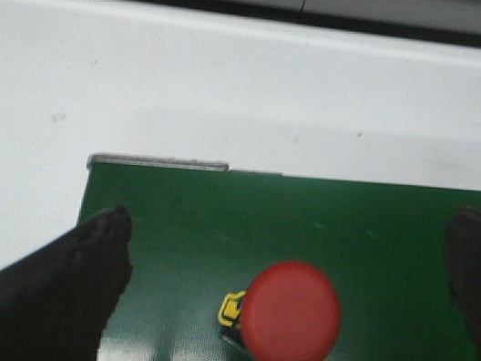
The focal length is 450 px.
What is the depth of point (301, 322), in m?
0.155
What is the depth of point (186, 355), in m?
0.220
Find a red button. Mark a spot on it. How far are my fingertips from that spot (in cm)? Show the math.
Where the fingertips would meet: at (290, 266), depth ≈ 11.6 cm
Red button: at (290, 311), depth ≈ 15.7 cm
Forward = object depth − fingertip depth = 15.7 − 11.6 = 4.1 cm
Right of the fingertips ≈ 0.0 cm
Down from the fingertips ≈ 2.7 cm
Distance = √(forward² + right² + down²) = √(4.1² + 0.0² + 2.7²) = 4.9 cm
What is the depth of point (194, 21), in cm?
39.8
